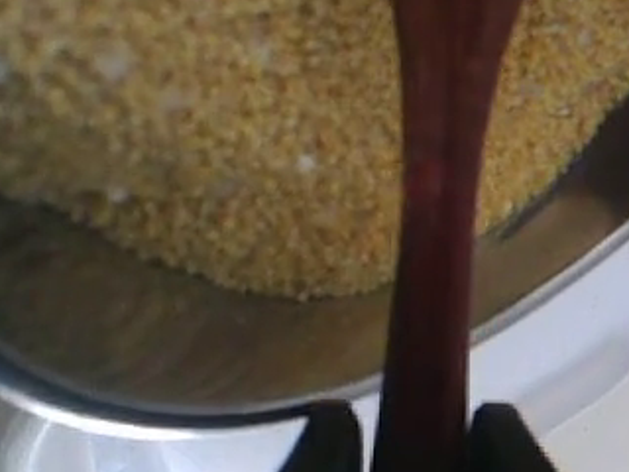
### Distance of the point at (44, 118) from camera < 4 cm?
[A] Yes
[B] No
B

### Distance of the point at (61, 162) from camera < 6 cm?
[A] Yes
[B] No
B

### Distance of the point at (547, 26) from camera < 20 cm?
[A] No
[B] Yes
B

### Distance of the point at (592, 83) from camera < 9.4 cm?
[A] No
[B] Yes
A

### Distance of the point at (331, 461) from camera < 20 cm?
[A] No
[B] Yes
B

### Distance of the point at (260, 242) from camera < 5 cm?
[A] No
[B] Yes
A

